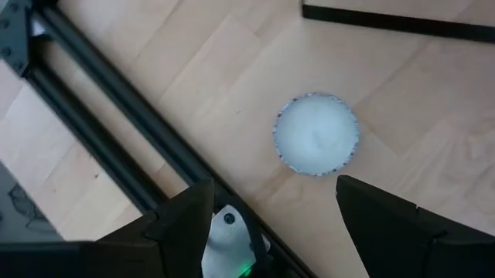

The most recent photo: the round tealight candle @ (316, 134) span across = 5.8 cm
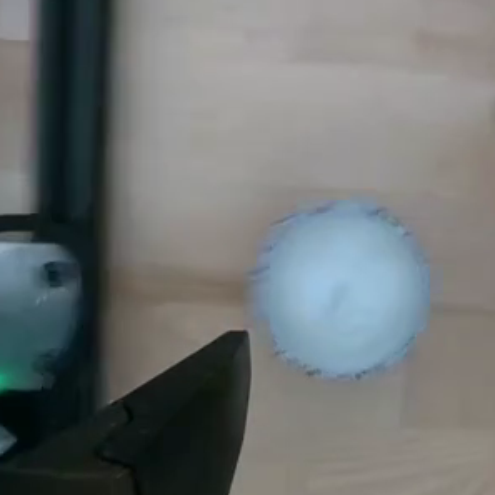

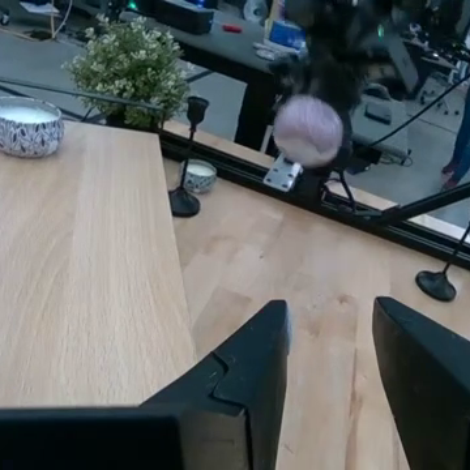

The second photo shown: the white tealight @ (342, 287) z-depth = 17.7 cm
